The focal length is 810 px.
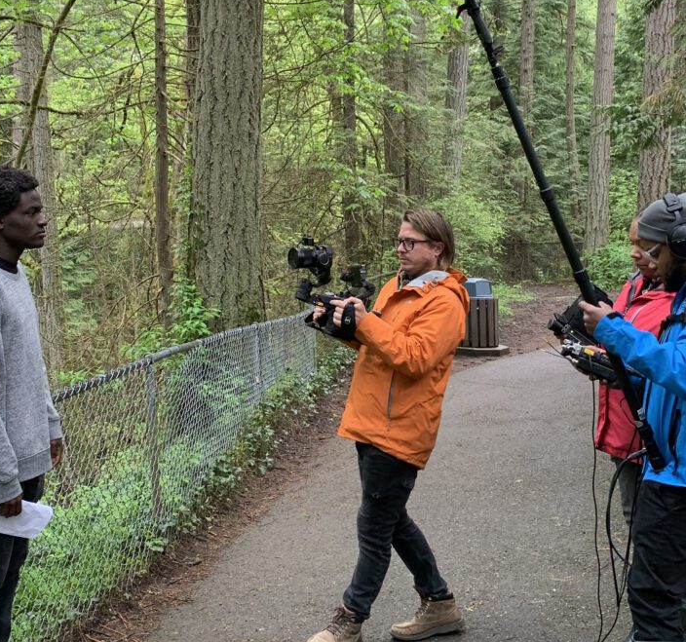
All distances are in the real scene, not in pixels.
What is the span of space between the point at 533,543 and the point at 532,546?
6cm

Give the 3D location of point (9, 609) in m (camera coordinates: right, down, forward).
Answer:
(-1.40, 1.21, 3.30)

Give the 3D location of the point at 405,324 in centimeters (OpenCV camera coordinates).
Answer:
(29, 2, 373)

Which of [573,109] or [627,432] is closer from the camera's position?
[627,432]

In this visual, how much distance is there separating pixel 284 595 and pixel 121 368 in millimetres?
1729

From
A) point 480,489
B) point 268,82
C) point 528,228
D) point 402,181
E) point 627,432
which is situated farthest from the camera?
point 528,228

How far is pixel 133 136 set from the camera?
14.1m

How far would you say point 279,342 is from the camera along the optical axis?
913 cm

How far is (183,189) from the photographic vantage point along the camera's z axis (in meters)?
8.72

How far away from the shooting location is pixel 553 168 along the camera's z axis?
2965 cm

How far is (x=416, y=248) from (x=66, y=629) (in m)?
2.72

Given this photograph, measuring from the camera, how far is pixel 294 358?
32.7 ft

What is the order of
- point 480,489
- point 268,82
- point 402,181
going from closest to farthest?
point 480,489, point 268,82, point 402,181

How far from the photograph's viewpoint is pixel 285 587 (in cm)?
496

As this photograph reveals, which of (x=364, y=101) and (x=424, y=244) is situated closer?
(x=424, y=244)

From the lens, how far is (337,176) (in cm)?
1346

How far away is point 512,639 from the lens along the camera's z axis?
13.3 ft

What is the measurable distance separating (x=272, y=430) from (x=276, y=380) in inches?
35.4

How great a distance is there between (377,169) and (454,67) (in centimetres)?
850

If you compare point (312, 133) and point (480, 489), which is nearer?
point (480, 489)

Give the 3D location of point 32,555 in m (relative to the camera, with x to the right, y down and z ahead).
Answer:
(-1.58, 1.19, 4.02)

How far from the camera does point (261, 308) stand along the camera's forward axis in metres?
8.38

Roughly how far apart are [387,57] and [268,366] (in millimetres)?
9263
